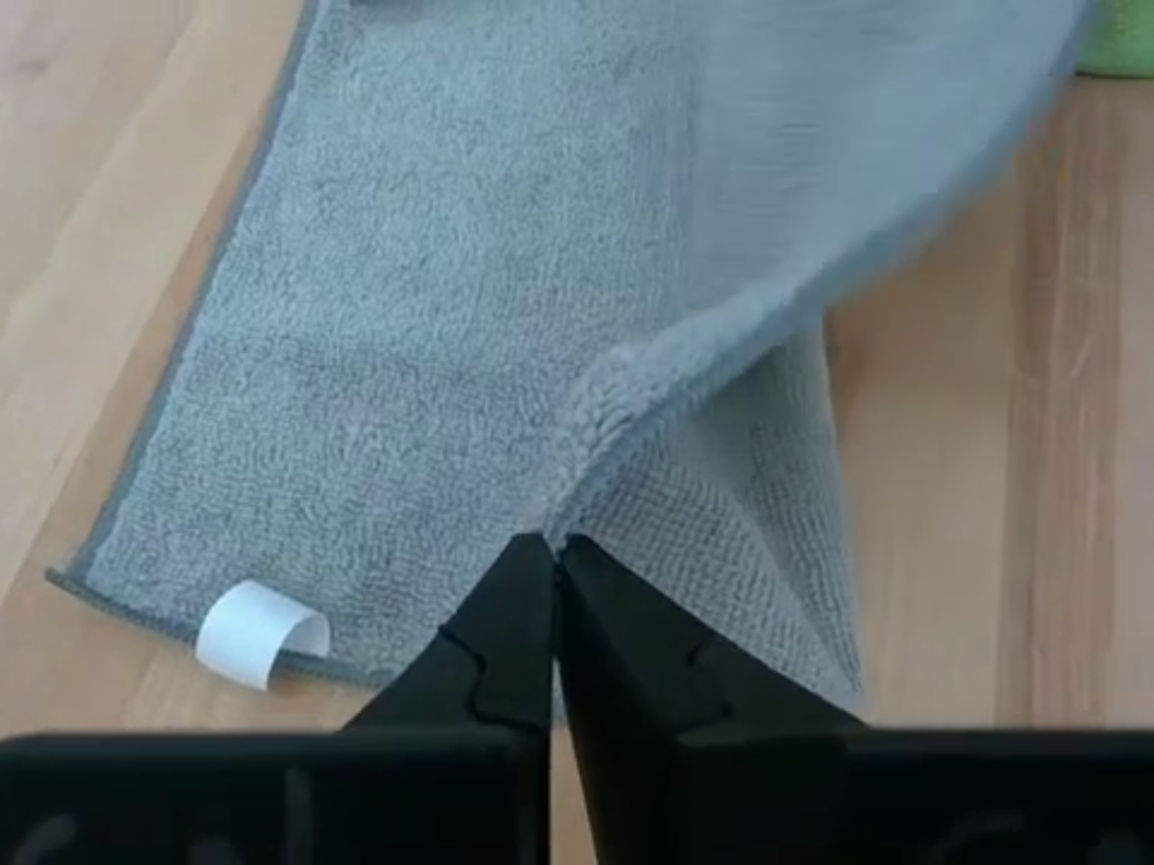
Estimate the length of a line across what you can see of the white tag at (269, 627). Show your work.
Real size ≈ 2.1 cm
Endpoints: (242, 683), (285, 597)
Size in pixels = √((285 − 242)² + (683 − 597)²) = 96 px
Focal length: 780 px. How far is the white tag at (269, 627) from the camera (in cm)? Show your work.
Distance from the camera = focal length × real size / size in pixels = 780 × 2.1 / 96 = 17.1 cm
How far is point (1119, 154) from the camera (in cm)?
21.3
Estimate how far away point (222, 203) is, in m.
0.25
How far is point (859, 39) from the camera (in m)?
0.22
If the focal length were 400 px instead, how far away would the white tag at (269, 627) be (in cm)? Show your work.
Distance from the camera = focal length × real size / size in pixels = 400 × 2.1 / 96 = 8.8 cm
